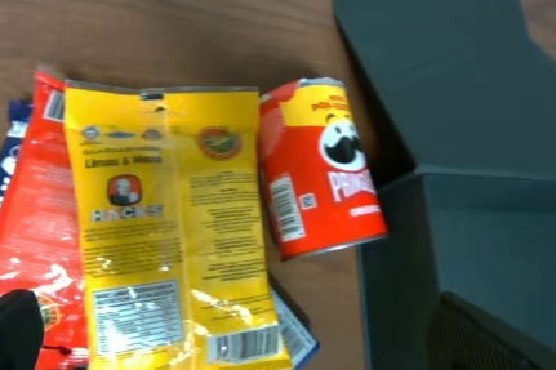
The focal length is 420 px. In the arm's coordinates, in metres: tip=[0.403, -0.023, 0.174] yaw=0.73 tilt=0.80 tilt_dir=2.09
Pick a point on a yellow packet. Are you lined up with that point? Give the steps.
Yellow packet: at (182, 331)
Spot straight below the gripper: (175, 307)
Gap right in the image ≈ 0.004 m
Gap up in the image ≈ -0.012 m
Image right, in the arm's axes = (cos(yaw), sin(yaw)) = (cos(0.73), sin(0.73)) = (0.745, 0.667)
Image up, in the arm's axes = (-sin(yaw), cos(yaw)) = (-0.667, 0.745)
Move = gap right · image right + gap up · image up = 0.004 · (0.745, 0.667) + (-0.012) · (-0.667, 0.745) = (0.011, -0.006) m
Target = tip + move = (0.403, -0.023) + (0.011, -0.006) = (0.414, -0.029) m
Length of the move = √(0.011² + (-0.006)²) = 0.013 m
Lined up (within 0.02 m)? 0.013 < 0.02, so yes
